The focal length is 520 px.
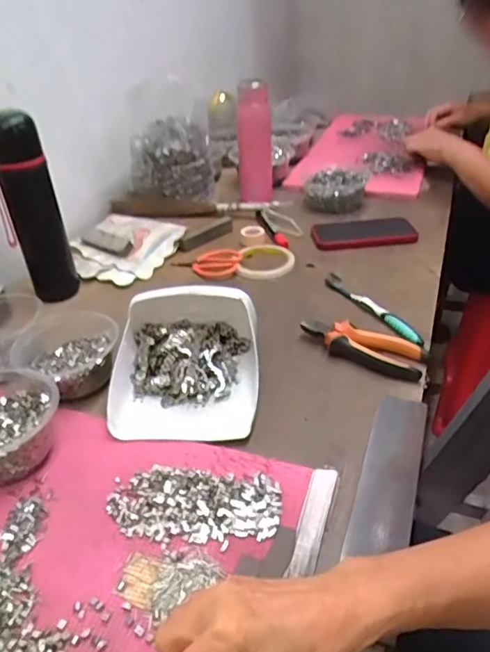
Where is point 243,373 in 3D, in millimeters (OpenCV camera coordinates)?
(-2, 53, 586)

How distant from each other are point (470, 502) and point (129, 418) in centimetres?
82.7

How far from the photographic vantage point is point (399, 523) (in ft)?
1.421

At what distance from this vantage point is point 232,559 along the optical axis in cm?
40.9

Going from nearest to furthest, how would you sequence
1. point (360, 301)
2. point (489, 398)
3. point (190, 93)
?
point (360, 301) → point (489, 398) → point (190, 93)

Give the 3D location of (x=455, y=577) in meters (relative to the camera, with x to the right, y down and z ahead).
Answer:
(0.127, 0.152, 0.316)

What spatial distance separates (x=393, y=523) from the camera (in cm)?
43.2

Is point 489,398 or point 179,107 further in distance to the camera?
point 179,107

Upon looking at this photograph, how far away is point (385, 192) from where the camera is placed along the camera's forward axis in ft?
3.403

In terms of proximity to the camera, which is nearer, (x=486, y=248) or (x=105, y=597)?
(x=105, y=597)

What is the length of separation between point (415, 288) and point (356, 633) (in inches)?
21.22

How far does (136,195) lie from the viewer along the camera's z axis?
105.8 centimetres

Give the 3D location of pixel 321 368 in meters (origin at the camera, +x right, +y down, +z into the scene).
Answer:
(0.089, 0.050, 0.610)

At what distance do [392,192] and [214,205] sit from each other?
354 millimetres

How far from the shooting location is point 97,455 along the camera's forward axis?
500mm

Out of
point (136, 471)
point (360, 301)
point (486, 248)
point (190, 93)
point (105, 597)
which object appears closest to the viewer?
point (105, 597)

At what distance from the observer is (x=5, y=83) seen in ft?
2.490

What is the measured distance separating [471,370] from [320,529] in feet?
3.696

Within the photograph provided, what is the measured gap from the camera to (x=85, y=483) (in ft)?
1.557

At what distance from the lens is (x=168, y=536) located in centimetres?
42.5

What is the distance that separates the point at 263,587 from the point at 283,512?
4.74 inches

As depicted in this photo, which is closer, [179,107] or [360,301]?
[360,301]

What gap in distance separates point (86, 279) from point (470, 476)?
765 millimetres
